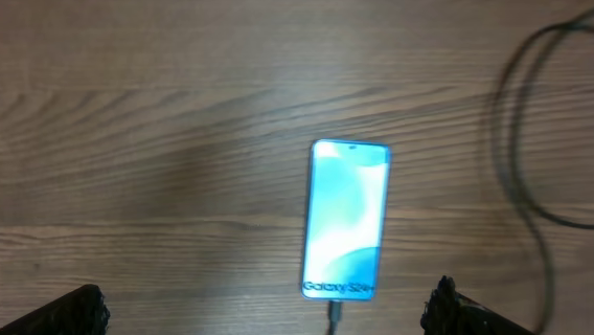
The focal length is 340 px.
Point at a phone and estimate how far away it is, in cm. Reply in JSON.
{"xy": [348, 162], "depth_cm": 32.5}
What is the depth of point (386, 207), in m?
0.342
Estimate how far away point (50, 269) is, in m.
0.324
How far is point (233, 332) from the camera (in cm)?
34.5
